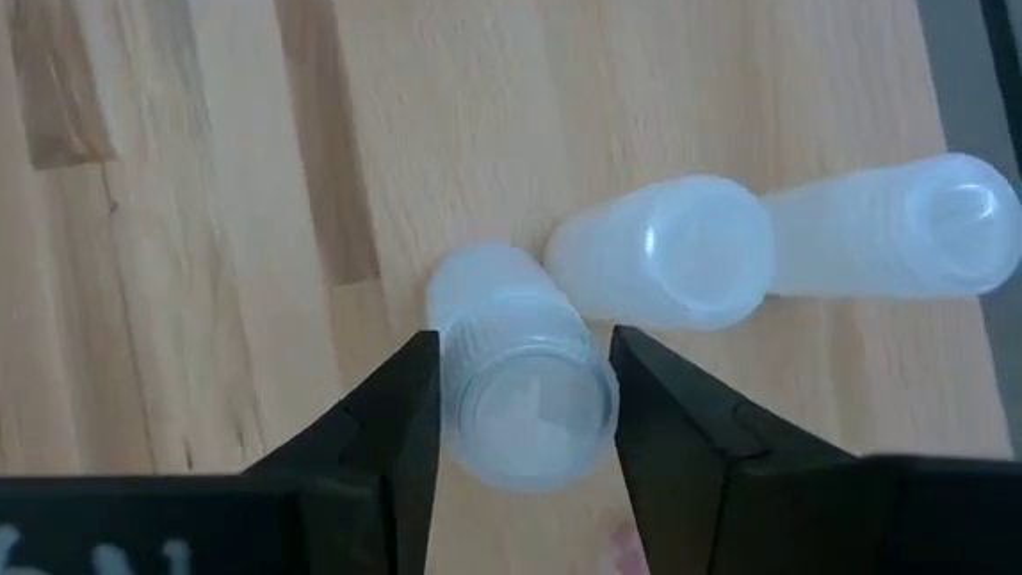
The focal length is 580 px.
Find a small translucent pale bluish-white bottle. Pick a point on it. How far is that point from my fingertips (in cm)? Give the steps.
Where the fingertips would meet: pixel (513, 355), depth ≈ 10.9 cm
Small translucent pale bluish-white bottle: pixel (901, 230), depth ≈ 11.1 cm
Forward = object depth - fingertip depth = 11.1 - 10.9 = 0.2 cm
Right of the fingertips ≈ 7.5 cm
Down from the fingertips ≈ -2.4 cm
Straight-line distance = sqrt(forward^2 + right^2 + down^2) = sqrt(0.2^2 + 7.5^2 + (-2.4)^2) = 7.9 cm
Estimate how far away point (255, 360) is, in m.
0.297
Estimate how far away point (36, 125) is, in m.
0.290
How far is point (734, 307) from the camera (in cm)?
11.2
